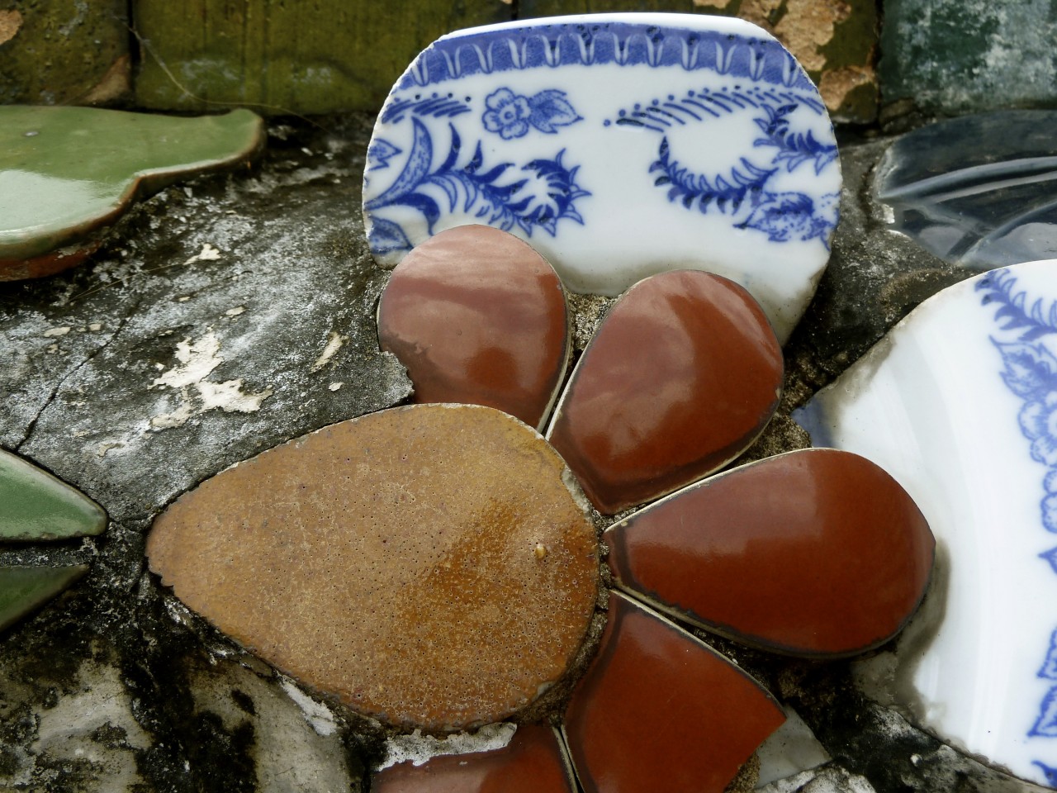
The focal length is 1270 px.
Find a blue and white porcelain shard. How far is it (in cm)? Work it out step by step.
Position in the image: (613, 154)
Opposite edges: (376, 128), (837, 174)
Size in the image = √((837 - 376)² + (174 - 128)²) = 463 px
Physical size ≈ 8.2 cm
Depth = focal length · physical size / size in the image = 1270 · 8.2 / 463 = 22.5 cm
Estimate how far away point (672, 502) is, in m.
0.194
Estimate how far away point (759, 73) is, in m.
0.219
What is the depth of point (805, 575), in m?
0.192
